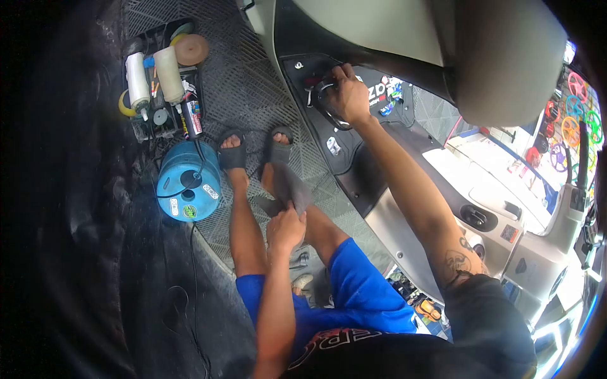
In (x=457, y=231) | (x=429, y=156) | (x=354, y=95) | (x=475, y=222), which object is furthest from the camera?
(x=429, y=156)

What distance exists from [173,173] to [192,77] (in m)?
0.293

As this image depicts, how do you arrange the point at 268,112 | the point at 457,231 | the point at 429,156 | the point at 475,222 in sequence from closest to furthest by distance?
the point at 457,231 < the point at 475,222 < the point at 429,156 < the point at 268,112

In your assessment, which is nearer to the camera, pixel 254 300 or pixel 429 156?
pixel 254 300

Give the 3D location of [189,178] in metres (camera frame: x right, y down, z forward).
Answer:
(-0.379, -0.049, 0.502)

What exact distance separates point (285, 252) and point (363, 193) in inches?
13.14

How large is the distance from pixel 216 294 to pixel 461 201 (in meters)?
0.949

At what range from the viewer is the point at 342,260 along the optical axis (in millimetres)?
441

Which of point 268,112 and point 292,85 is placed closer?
point 292,85

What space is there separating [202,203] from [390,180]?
0.572 metres

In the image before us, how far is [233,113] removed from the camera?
0.634 meters

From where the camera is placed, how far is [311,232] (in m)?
0.556

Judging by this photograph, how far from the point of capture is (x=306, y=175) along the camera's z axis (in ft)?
3.156

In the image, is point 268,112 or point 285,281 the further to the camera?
point 268,112

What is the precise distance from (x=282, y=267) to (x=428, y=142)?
24.60 inches

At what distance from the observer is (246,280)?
1.246ft

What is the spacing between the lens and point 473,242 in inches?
12.78

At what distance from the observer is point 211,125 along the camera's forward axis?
0.623 m

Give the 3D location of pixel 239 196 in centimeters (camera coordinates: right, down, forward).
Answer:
(-25.5, 0.5, 63.2)

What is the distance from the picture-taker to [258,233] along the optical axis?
0.535 m

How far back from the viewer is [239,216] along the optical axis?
55.4 cm

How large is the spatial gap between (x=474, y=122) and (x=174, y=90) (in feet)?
2.053

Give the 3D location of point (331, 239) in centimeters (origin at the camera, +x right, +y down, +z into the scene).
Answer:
(4.5, 11.5, 48.4)
